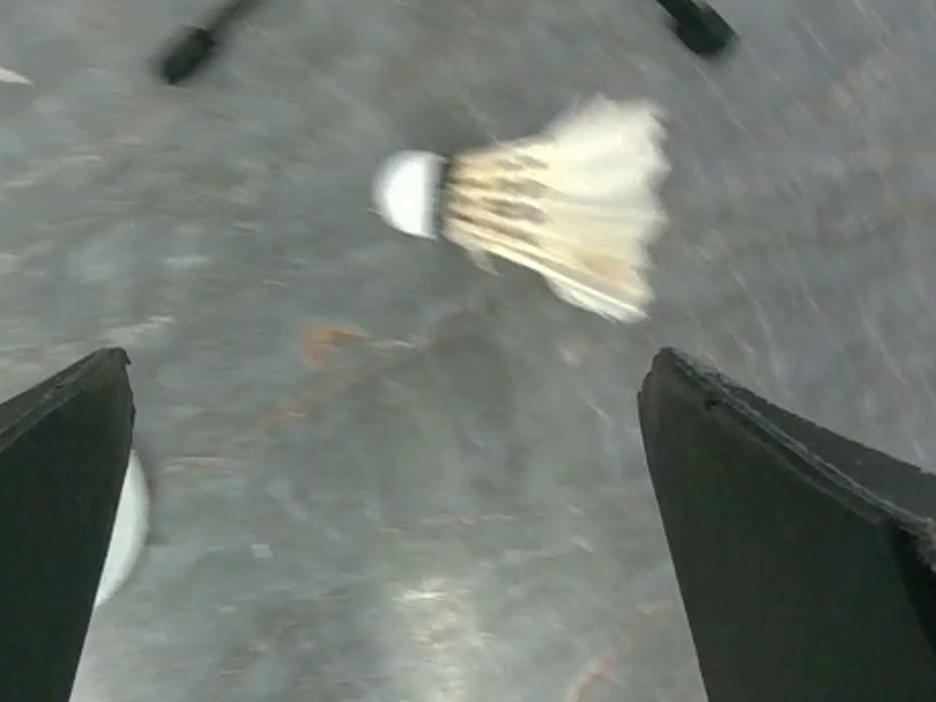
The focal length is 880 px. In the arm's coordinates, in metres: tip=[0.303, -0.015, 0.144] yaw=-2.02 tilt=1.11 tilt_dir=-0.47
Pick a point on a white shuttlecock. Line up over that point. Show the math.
White shuttlecock: at (547, 203)
Going straight down, the gripper lands at: (369, 412)
Offset right in the picture: about 0.049 m
Offset up in the picture: about 0.057 m
Picture right, in the arm's axes = (cos(yaw), sin(yaw)) = (cos(-2.02), sin(-2.02)) = (-0.434, -0.901)
Picture up, in the arm's axes = (-sin(yaw), cos(yaw)) = (0.901, -0.434)
Move = offset right * picture right + offset up * picture up = 0.049 * (-0.434, -0.901) + 0.057 * (0.901, -0.434) = (0.030, -0.069) m
Goal = tip + move = (0.303, -0.015) + (0.030, -0.069) = (0.333, -0.084) m
Length of the move = sqrt(0.030^2 + (-0.069)^2) = 0.075 m
Lined up to begin with (within 0.02 m)? 0.075 >= 0.02, so no
